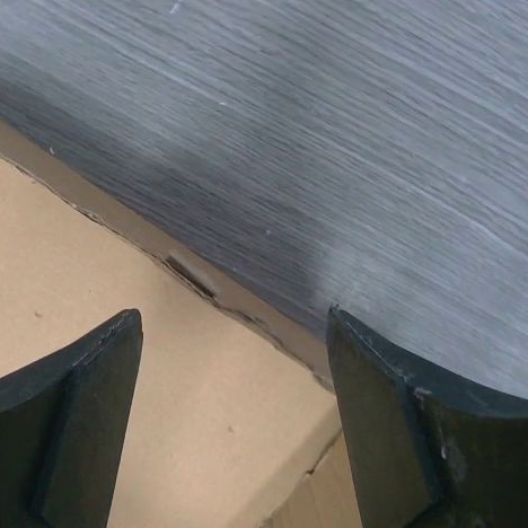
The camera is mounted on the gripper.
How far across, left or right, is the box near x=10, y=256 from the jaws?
Left by 10.6cm
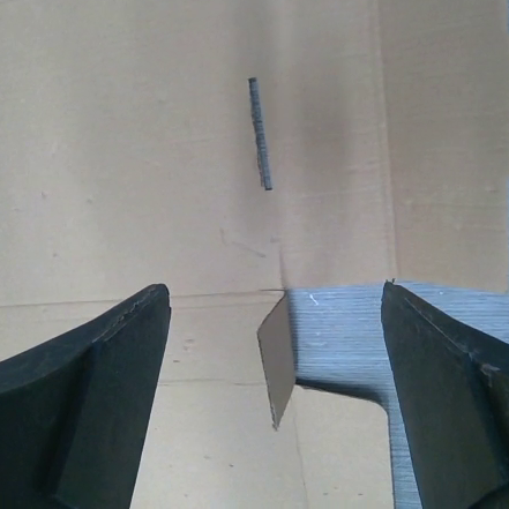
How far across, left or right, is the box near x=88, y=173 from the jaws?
Left by 11.0cm
